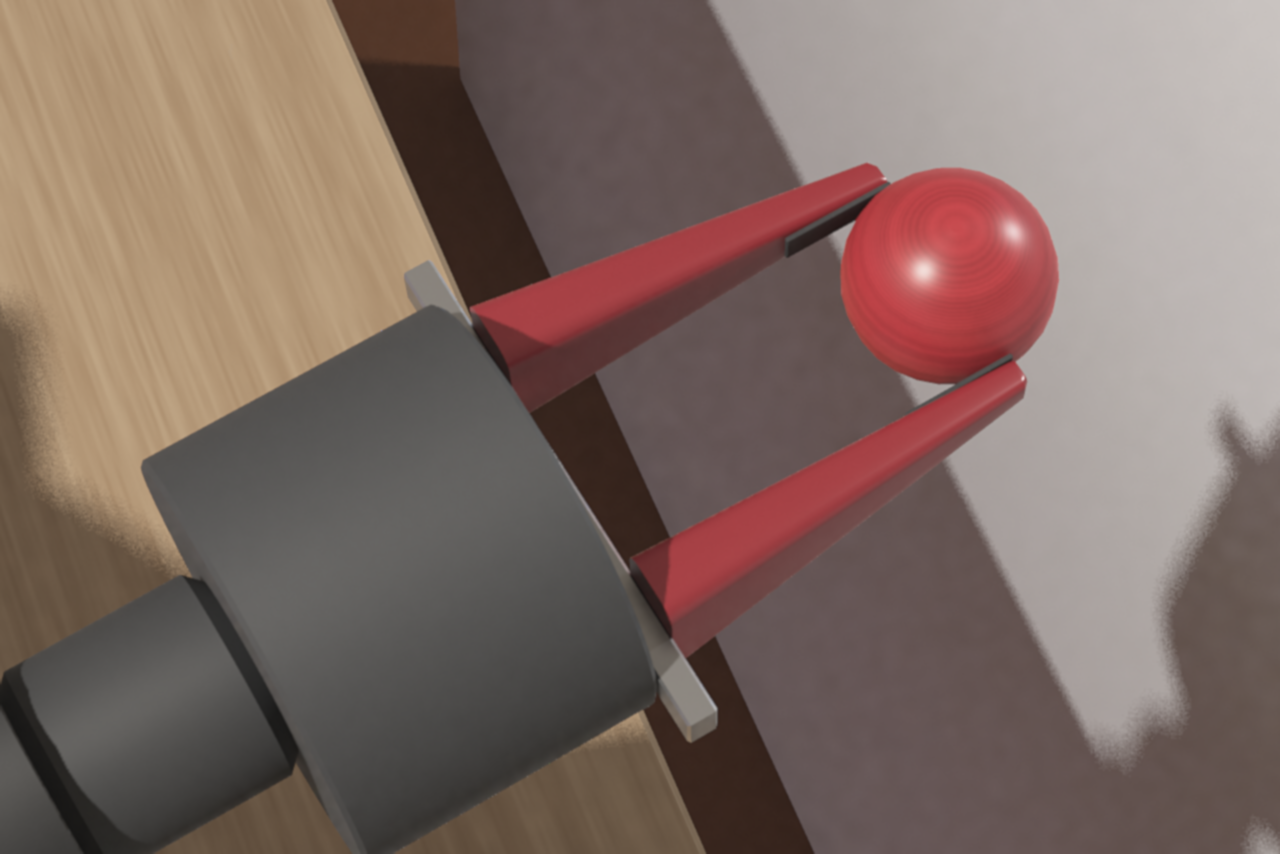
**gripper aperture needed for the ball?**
Probably around 1.5 inches.

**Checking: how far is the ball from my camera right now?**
It's roughly 22.4 inches from the lens.

